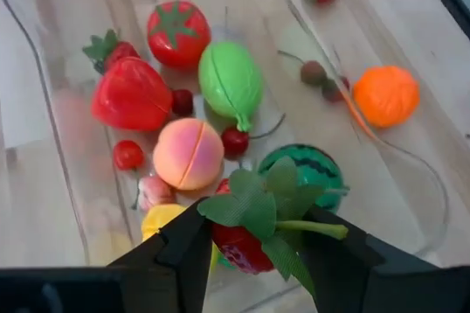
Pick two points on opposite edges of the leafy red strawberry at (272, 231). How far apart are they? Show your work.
Physical size ≈ 3.8 cm
Edge pixels: (238, 267), (317, 187)
Size in pixels = √((317 - 238)² + (267 - 187)²) = 112 px
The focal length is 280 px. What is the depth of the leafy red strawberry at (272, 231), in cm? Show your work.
Depth = focal length × physical size / size in pixels = 280 × 3.8 / 112 = 9.5 cm
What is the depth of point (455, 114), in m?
0.255
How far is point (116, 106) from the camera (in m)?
0.204
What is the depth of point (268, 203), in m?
0.085
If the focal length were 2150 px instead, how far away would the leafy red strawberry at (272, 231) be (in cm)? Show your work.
Depth = focal length × physical size / size in pixels = 2150 × 3.8 / 112 = 72.9 cm
